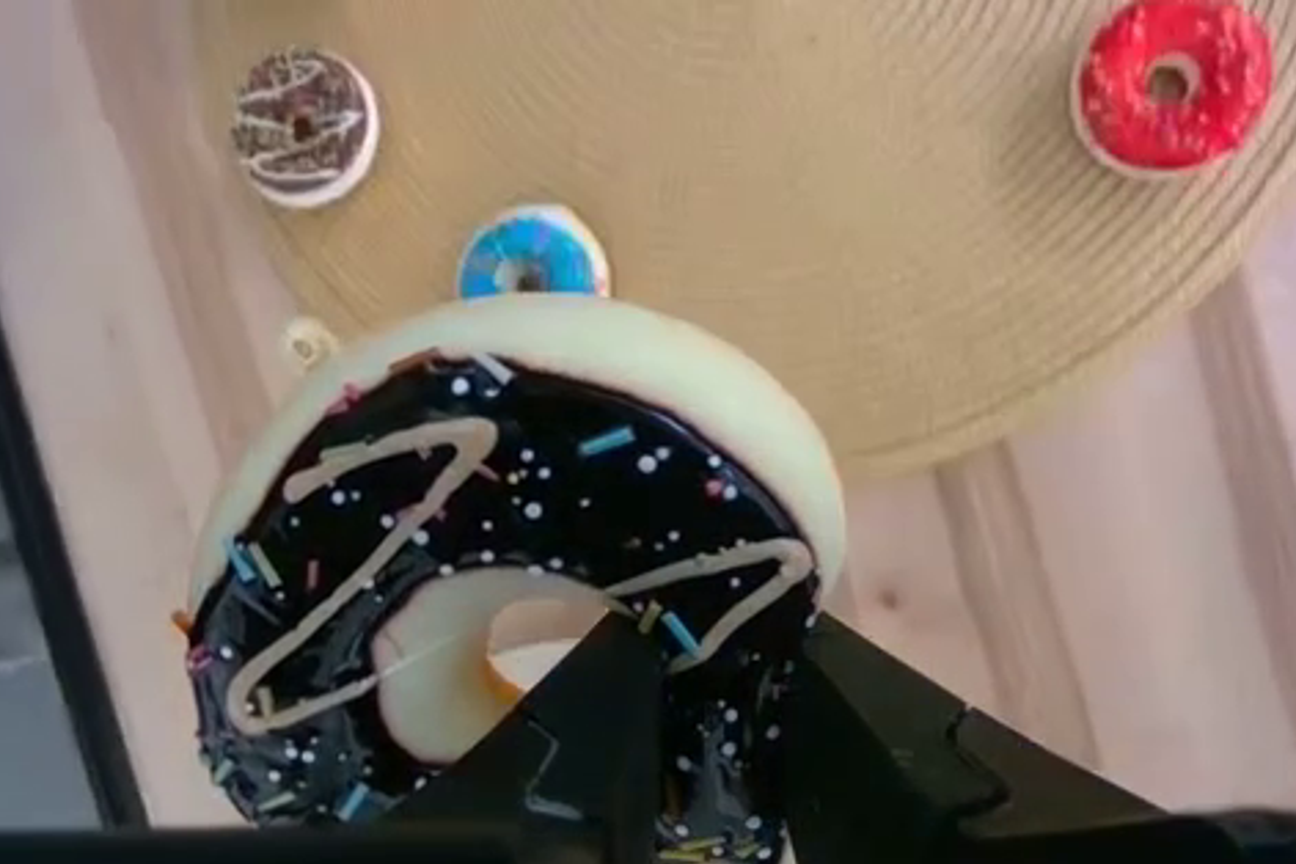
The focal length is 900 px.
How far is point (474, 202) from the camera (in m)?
0.290
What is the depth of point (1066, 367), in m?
0.265
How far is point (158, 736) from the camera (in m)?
0.331
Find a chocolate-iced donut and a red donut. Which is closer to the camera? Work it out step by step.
Chocolate-iced donut: pixel (548, 449), depth ≈ 8.5 cm
Red donut: pixel (1173, 83), depth ≈ 24.3 cm
Comparison: 8.5 < 24.3
Closer: chocolate-iced donut
